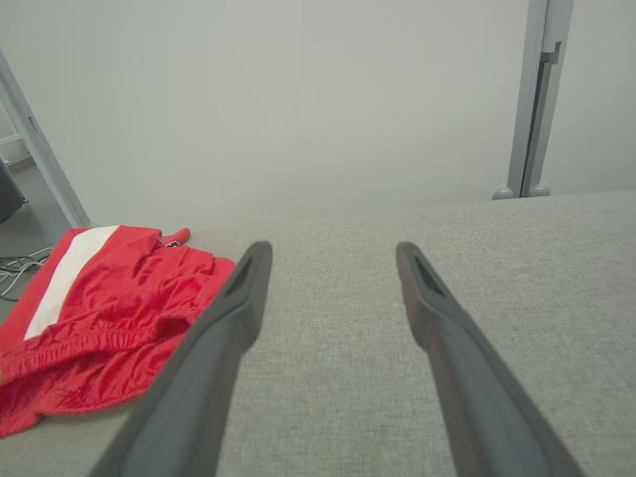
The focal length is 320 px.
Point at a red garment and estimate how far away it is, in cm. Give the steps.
Position in the image: (119, 293)
Edge pixels: (21, 430), (160, 236)
Span in pixels = sqrt((160 - 21)^2 + (430 - 236)^2) = 239 px
Real span: about 19.5 cm
Depth = focal length * real span / span in pixels = 320 * 19.5 / 239 = 26.1 cm
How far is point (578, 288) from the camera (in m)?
0.235
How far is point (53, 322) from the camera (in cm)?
27.0
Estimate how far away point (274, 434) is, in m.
0.178
